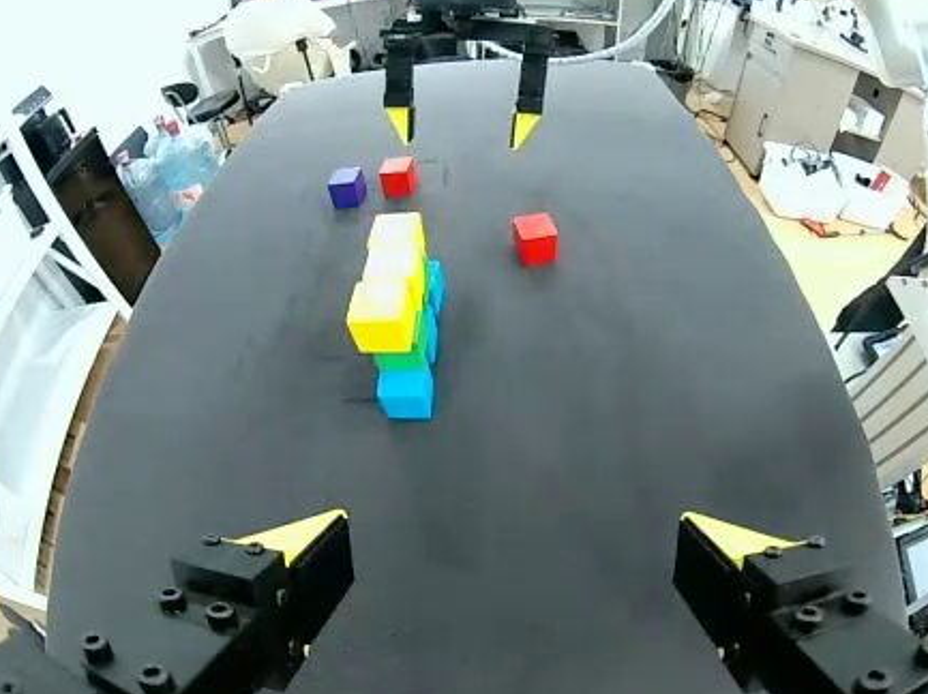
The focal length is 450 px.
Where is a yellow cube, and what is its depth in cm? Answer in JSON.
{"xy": [378, 307], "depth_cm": 24.0}
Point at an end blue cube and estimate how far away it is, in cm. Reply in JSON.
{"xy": [401, 388], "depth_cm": 27.5}
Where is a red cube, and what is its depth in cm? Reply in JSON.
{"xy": [536, 232], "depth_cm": 36.0}
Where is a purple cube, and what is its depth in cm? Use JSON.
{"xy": [346, 185], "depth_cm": 41.1}
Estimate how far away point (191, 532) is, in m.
0.242
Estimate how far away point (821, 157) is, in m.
1.581
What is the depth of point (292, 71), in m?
1.557
